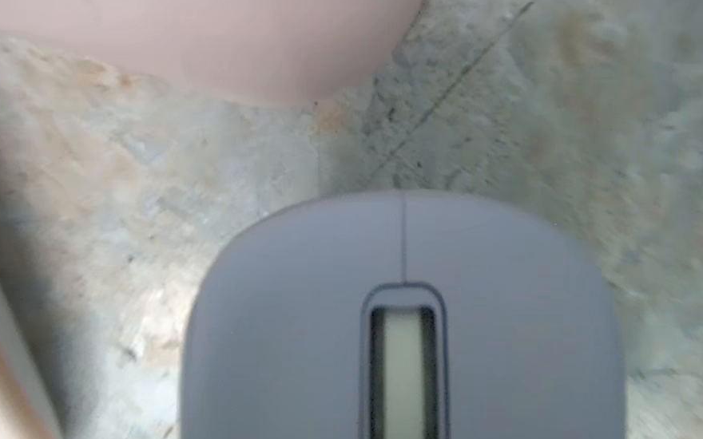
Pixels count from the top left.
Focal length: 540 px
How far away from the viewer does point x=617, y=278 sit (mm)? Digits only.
115
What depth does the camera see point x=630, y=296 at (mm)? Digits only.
116
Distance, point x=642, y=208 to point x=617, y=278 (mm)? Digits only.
15
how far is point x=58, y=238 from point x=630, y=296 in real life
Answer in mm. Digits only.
122
